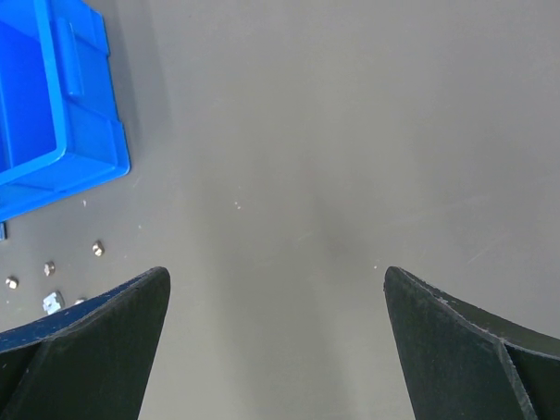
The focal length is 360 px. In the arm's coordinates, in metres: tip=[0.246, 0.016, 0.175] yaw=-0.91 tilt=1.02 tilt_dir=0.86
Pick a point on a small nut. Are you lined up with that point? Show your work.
Small nut: pixel (49, 267)
Spot straight below the gripper: (339, 270)
Offset right in the picture ≈ -0.319 m
Offset up in the picture ≈ 0.001 m
Picture right, in the arm's axes = (cos(yaw), sin(yaw)) = (cos(-0.91), sin(-0.91)) = (0.614, -0.790)
Picture up, in the arm's axes = (-sin(yaw), cos(yaw)) = (0.790, 0.614)
Move = offset right × picture right + offset up × picture up = -0.319 × (0.614, -0.790) + 0.001 × (0.790, 0.614) = (-0.195, 0.253) m
Goal = tip + move = (0.246, 0.016) + (-0.195, 0.253) = (0.051, 0.269) m
Length of the move = √((-0.195)² + 0.253²) = 0.319 m
Lined up (within 0.02 m)? 0.319 ≥ 0.02, so no
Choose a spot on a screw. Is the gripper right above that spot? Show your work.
Screw: pixel (12, 281)
Spot straight below the gripper: (339, 270)
Offset right in the picture ≈ -0.377 m
Offset up in the picture ≈ -0.015 m
Picture right, in the arm's axes = (cos(yaw), sin(yaw)) = (cos(-0.91), sin(-0.91)) = (0.614, -0.790)
Picture up, in the arm's axes = (-sin(yaw), cos(yaw)) = (0.790, 0.614)
Move = offset right × picture right + offset up × picture up = -0.377 × (0.614, -0.790) + (-0.015) × (0.790, 0.614) = (-0.243, 0.289) m
Goal = tip + move = (0.246, 0.016) + (-0.243, 0.289) = (0.003, 0.305) m
Length of the move = √((-0.243)² + 0.289²) = 0.378 m
Lined up (within 0.02 m)? 0.378 ≥ 0.02, so no
